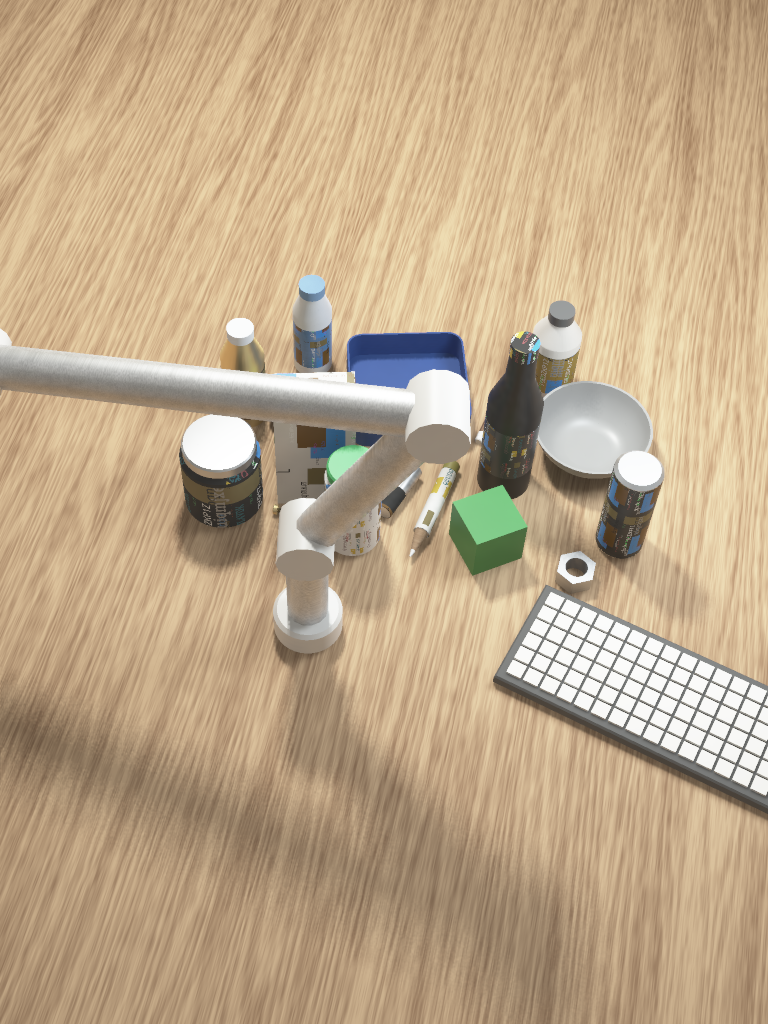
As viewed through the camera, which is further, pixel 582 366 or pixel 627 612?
pixel 582 366

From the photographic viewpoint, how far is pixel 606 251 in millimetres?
1848

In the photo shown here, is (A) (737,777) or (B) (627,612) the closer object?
(A) (737,777)

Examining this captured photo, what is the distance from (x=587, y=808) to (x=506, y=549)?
295 mm

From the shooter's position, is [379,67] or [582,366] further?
[379,67]

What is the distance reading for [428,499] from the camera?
5.210 ft

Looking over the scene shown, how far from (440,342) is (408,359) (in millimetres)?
44

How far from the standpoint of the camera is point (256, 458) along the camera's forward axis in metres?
1.523

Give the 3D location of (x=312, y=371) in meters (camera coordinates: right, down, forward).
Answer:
(-0.086, -0.168, 1.700)

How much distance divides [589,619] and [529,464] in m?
0.190

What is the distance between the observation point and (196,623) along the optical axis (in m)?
1.503

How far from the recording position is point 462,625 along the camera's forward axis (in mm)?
1511

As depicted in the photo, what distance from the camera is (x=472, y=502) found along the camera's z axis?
1.531 m

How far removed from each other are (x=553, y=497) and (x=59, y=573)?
556 millimetres

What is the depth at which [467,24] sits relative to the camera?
2.120 meters

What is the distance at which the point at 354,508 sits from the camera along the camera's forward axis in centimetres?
129.5

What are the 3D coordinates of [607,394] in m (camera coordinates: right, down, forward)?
(0.262, -0.138, 1.660)
